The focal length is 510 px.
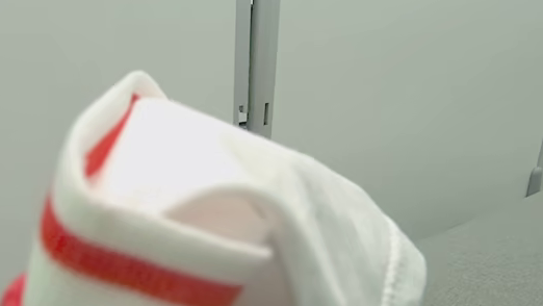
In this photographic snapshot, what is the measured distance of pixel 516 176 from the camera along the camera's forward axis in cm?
149.7

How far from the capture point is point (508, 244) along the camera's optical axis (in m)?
0.71

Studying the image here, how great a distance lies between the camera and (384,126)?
41.44 inches

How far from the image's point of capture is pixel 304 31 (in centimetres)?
84.7

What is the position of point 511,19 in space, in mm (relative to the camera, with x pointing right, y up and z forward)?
(494, 283, 1275)

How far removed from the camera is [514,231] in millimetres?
762

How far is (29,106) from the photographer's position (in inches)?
21.53

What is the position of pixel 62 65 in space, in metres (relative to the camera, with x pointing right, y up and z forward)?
(-0.238, 0.106, 0.566)

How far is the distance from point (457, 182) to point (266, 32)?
2.264 ft

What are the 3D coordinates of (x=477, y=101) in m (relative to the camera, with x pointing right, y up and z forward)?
(0.428, 0.109, 1.267)

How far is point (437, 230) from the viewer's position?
1288 millimetres

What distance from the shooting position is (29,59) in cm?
53.5

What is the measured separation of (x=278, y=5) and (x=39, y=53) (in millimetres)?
382

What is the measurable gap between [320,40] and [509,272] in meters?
0.43

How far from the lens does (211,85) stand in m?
0.74
